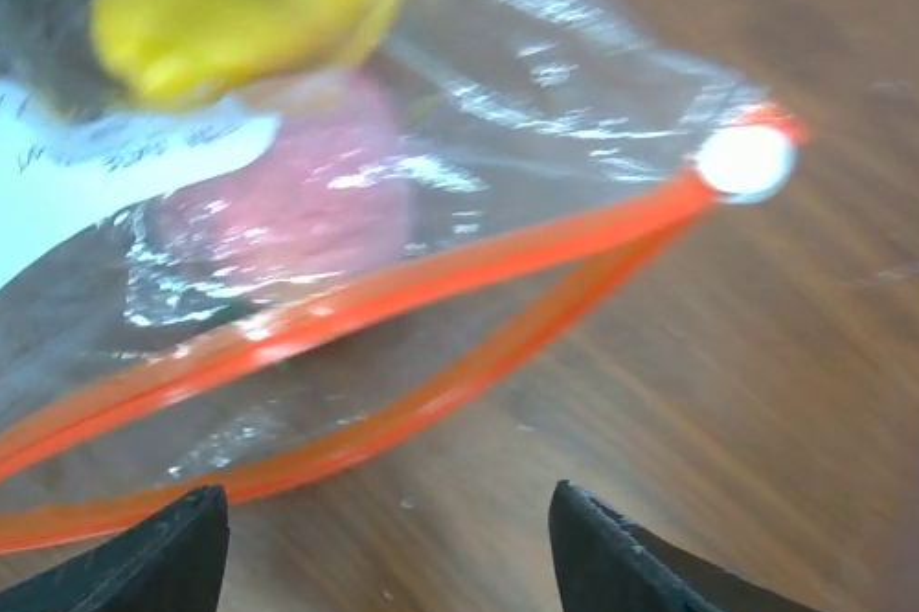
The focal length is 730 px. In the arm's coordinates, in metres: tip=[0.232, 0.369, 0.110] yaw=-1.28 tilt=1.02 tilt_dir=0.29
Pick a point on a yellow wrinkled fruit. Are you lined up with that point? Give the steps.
Yellow wrinkled fruit: at (184, 30)
Going straight down, the gripper lands at: (385, 506)
Error right in the picture ≈ -0.058 m
Error up in the picture ≈ 0.133 m
Picture right, in the arm's axes = (cos(yaw), sin(yaw)) = (cos(-1.28), sin(-1.28)) = (0.287, -0.958)
Picture up, in the arm's axes = (-sin(yaw), cos(yaw)) = (0.958, 0.287)
Move = error right · picture right + error up · picture up = -0.058 · (0.287, -0.958) + 0.133 · (0.958, 0.287) = (0.111, 0.094) m
Goal = tip + move = (0.232, 0.369) + (0.111, 0.094) = (0.343, 0.463) m
Length of the move = √(0.111² + 0.094²) = 0.145 m
Lined up (within 0.02 m)? 0.145 ≥ 0.02, so no
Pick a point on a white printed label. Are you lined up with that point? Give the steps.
White printed label: at (8, 181)
Going straight down, the gripper lands at: (385, 506)
Error right in the picture ≈ -0.089 m
Error up in the picture ≈ 0.074 m
Picture right, in the arm's axes = (cos(yaw), sin(yaw)) = (cos(-1.28), sin(-1.28)) = (0.287, -0.958)
Picture up, in the arm's axes = (-sin(yaw), cos(yaw)) = (0.958, 0.287)
Move = error right · picture right + error up · picture up = -0.089 · (0.287, -0.958) + 0.074 · (0.958, 0.287) = (0.045, 0.106) m
Goal = tip + move = (0.232, 0.369) + (0.045, 0.106) = (0.277, 0.475) m
Length of the move = √(0.045² + 0.106²) = 0.115 m
Lined up (within 0.02 m)? 0.115 ≥ 0.02, so no
